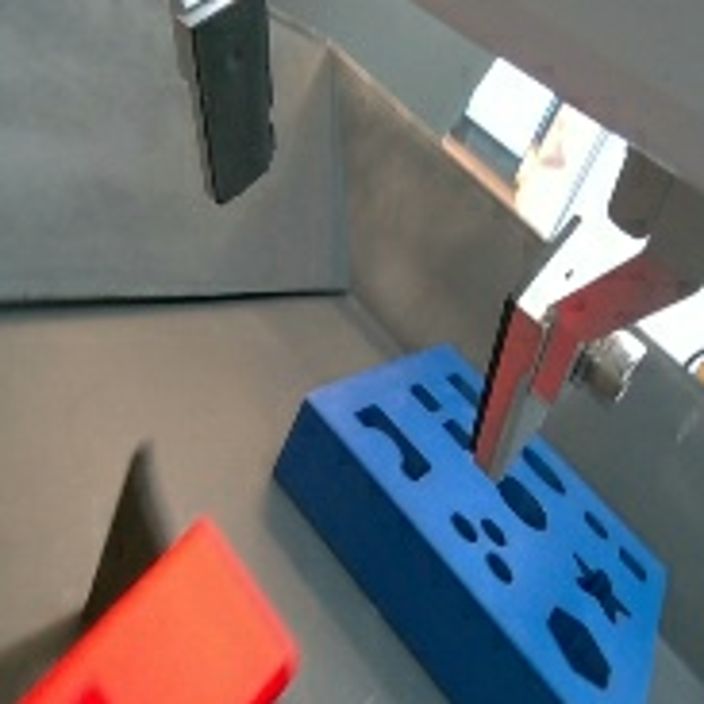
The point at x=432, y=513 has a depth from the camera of 13.8 inches.
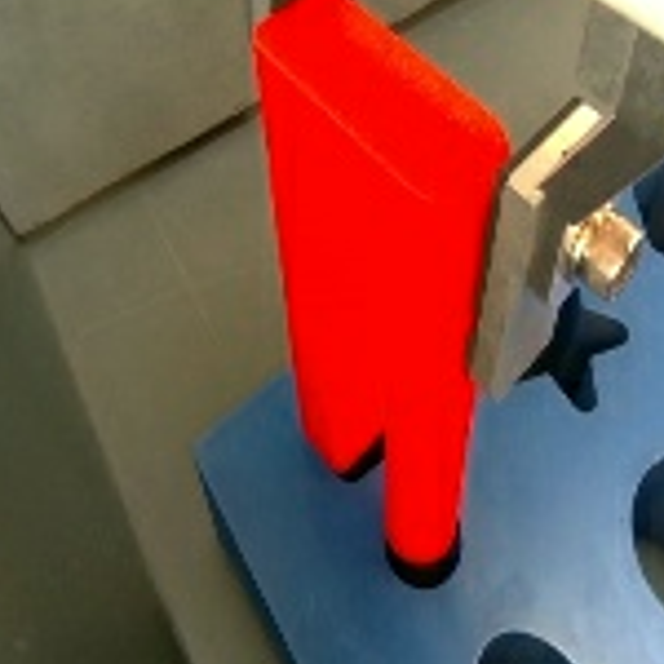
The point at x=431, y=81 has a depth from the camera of 4.8 inches.
